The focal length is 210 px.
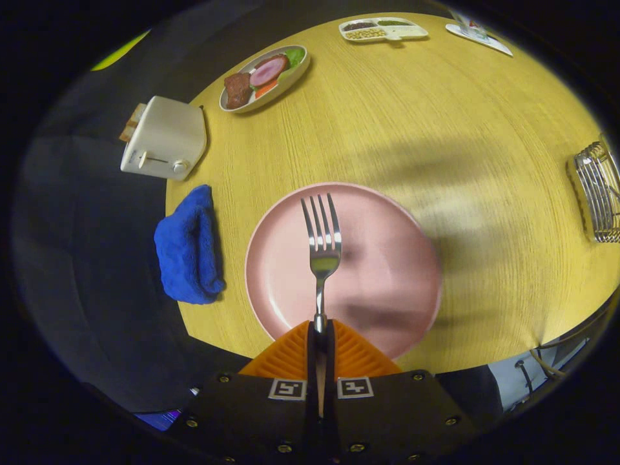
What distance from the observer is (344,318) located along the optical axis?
193mm

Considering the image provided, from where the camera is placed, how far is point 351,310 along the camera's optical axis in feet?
0.627

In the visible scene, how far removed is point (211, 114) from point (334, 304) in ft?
1.648

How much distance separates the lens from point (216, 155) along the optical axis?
327 millimetres

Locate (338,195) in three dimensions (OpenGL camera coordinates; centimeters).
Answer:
(2.6, 4.0, -19.0)

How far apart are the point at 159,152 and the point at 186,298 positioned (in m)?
0.280

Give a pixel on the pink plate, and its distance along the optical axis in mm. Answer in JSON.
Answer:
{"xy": [381, 258], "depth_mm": 179}

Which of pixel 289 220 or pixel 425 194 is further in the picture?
pixel 289 220

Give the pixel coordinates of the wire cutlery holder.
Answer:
(600, 192)

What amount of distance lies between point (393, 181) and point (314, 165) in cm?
9.3

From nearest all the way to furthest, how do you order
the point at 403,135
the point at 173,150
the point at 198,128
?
the point at 403,135, the point at 173,150, the point at 198,128

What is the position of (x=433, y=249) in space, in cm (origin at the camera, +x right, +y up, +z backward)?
(9.5, -1.5, -14.0)

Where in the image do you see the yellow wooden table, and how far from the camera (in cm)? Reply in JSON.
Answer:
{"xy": [471, 148], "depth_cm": 13.7}

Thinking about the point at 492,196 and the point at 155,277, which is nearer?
the point at 492,196

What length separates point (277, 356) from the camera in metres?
0.089

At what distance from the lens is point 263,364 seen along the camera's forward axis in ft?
0.263

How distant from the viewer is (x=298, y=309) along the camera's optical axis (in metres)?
0.220

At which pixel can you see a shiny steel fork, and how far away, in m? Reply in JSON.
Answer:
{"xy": [322, 246], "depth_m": 0.158}

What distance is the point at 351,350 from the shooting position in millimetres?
94

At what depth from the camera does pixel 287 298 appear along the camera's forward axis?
0.747 feet

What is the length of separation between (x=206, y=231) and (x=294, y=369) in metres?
0.257
